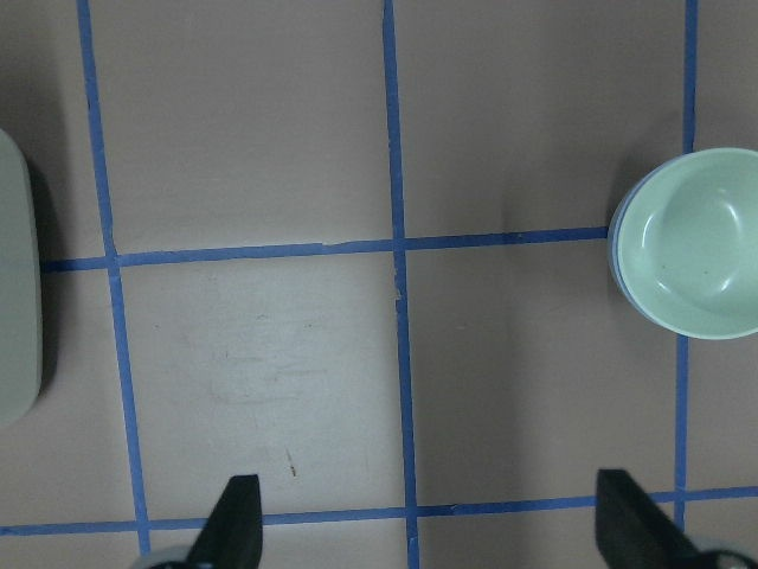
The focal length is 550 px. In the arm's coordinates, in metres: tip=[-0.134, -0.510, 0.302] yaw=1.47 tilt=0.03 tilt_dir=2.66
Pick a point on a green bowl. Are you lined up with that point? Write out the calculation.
Green bowl: at (682, 231)
Spot straight below the gripper: (395, 322)
Offset right in the image ≈ 0.236 m
Offset up in the image ≈ 0.071 m
Image right, in the arm's axes = (cos(yaw), sin(yaw)) = (cos(1.47), sin(1.47)) = (0.101, 0.995)
Image up, in the arm's axes = (-sin(yaw), cos(yaw)) = (-0.995, 0.101)
Move = offset right × image right + offset up × image up = 0.236 × (0.101, 0.995) + 0.071 × (-0.995, 0.101) = (-0.047, 0.242) m
Target = tip + move = (-0.134, -0.510) + (-0.047, 0.242) = (-0.181, -0.268) m
Distance to move = √((-0.047)² + 0.242²) = 0.247 m
Lined up (within 0.02 m)? 0.247 ≥ 0.02, so no
